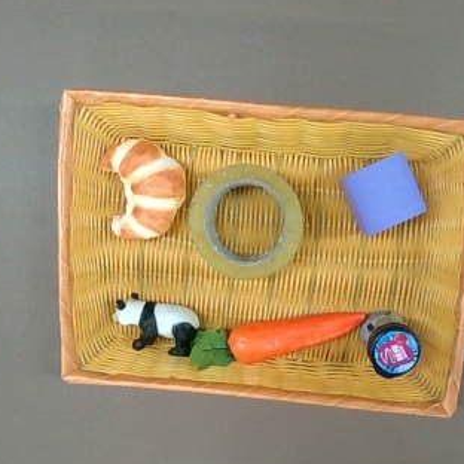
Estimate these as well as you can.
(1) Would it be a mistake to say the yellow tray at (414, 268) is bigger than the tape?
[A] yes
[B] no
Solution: B
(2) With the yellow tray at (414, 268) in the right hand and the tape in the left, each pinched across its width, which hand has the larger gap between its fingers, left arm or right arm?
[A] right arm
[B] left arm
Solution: A
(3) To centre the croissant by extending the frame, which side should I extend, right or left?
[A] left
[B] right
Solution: A
